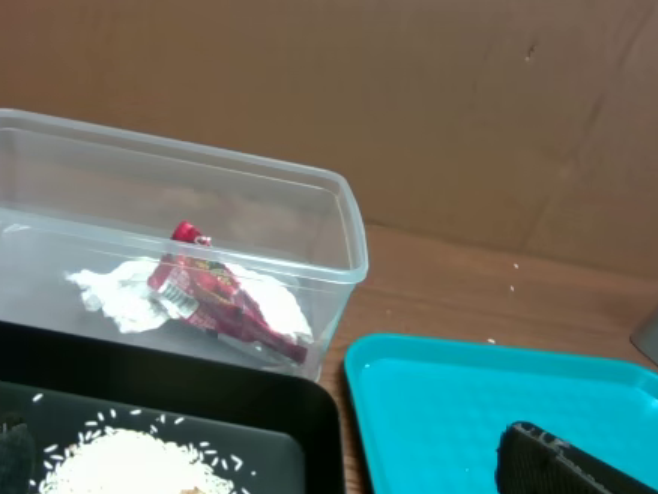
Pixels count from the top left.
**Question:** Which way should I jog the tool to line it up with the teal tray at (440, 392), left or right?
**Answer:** right

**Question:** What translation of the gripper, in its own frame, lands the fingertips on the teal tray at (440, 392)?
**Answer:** right: 13.1 cm, down: 17.3 cm and forward: 21.8 cm

